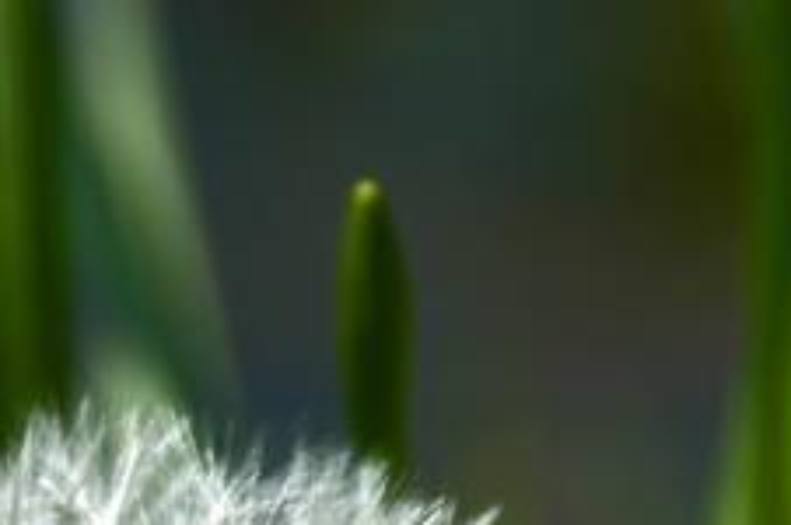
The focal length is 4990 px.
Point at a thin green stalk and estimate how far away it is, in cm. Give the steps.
Location: (376, 327)
Edges: (365, 183), (386, 463)
Apparent size = sqrt((386 - 365)^2 + (463 - 183)^2) = 281 px
Actual size ≈ 1.5 cm
Distance = focal length * actual size / apparent size = 4990 * 1.5 / 281 = 26.6 cm
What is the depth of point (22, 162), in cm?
29.6
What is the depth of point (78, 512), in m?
0.261
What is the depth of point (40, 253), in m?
0.298
